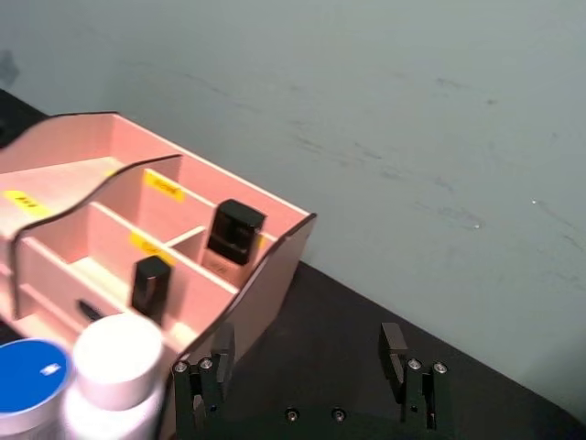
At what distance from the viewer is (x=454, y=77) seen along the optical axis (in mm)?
391

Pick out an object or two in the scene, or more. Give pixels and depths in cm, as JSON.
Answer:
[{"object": "box", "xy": [266, 266], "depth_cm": 27.9}, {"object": "bottle", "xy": [114, 366], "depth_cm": 15.0}, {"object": "jar", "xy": [27, 379], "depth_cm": 22.0}]

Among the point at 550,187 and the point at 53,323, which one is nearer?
the point at 53,323

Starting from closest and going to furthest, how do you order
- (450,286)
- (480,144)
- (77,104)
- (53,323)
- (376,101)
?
(53,323), (480,144), (376,101), (450,286), (77,104)

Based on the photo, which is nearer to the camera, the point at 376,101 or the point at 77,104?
the point at 376,101

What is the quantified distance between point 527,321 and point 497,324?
0.033m

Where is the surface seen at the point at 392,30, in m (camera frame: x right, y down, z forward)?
(0.115, -0.214, 0.404)

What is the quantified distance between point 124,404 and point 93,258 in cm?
21.1

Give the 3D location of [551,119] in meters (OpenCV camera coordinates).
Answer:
(0.267, -0.103, 0.365)

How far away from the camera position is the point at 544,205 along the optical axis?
0.391 metres

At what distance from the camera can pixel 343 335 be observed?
41.9cm

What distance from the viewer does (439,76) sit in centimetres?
39.7

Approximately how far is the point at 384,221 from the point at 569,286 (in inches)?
8.60

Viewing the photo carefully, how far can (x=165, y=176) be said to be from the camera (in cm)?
38.4

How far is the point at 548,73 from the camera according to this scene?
356 millimetres

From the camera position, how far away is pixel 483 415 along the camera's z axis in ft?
1.261

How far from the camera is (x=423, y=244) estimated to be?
461 mm

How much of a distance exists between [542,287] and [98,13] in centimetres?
75.1
